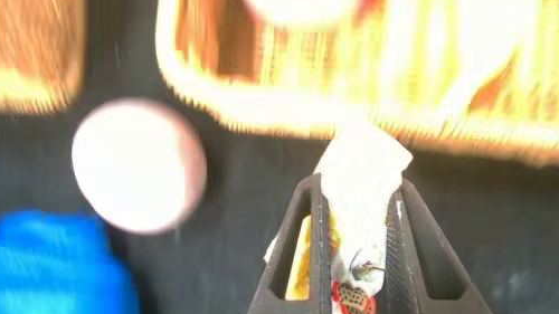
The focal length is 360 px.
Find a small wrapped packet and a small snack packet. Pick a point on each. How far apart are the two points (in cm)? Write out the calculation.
Small wrapped packet: pixel (354, 220), depth: about 11.6 cm
Small snack packet: pixel (354, 192), depth: about 11.4 cm
Offset in the image plane: about 0.9 cm
Depth offset = 11.6 - 11.4 = 0.2 cm
Total distance = sqrt(offset in the image plane^2 + depth offset^2) = sqrt(0.9^2 + 0.2^2) = 0.9 cm
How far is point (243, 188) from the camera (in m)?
0.234
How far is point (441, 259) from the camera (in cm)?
9.2
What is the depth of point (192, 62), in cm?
17.1
